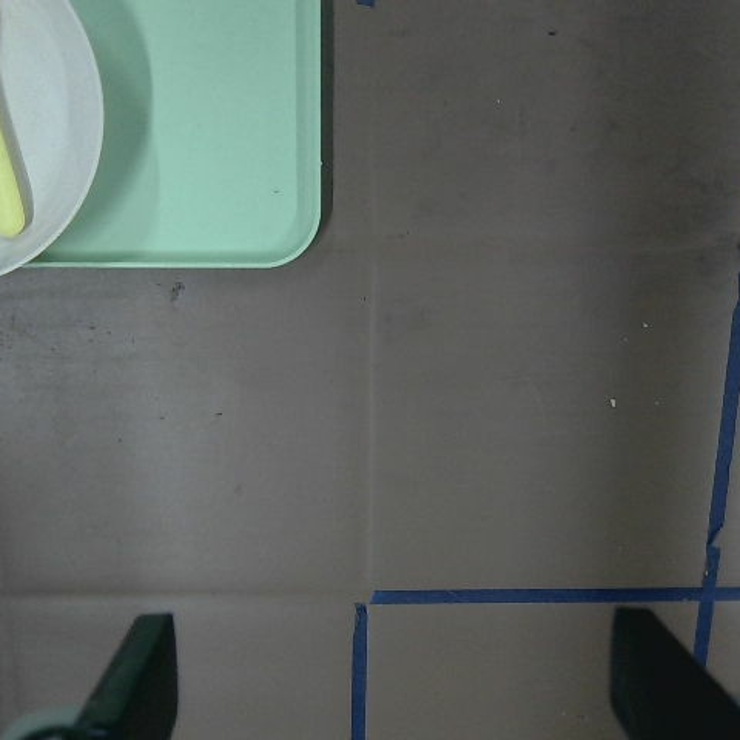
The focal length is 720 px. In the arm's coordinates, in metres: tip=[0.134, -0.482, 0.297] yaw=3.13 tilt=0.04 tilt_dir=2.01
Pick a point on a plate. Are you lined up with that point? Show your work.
Plate: pixel (40, 54)
Going straight down, the gripper lands at: (351, 400)
Error right in the image ≈ -0.174 m
Error up in the image ≈ 0.208 m
Image right, in the arm's axes = (cos(yaw), sin(yaw)) = (cos(3.13), sin(3.13)) = (-1.000, 0.012)
Image up, in the arm's axes = (-sin(yaw), cos(yaw)) = (-0.012, -1.000)
Move = error right × image right + error up × image up = -0.174 × (-1.000, 0.012) + 0.208 × (-0.012, -1.000) = (0.172, -0.210) m
Goal = tip + move = (0.134, -0.482) + (0.172, -0.210) = (0.306, -0.692) m
Distance to move = √(0.172² + (-0.210)²) = 0.271 m
Lined up (within 0.02 m)? 0.271 ≥ 0.02, so no
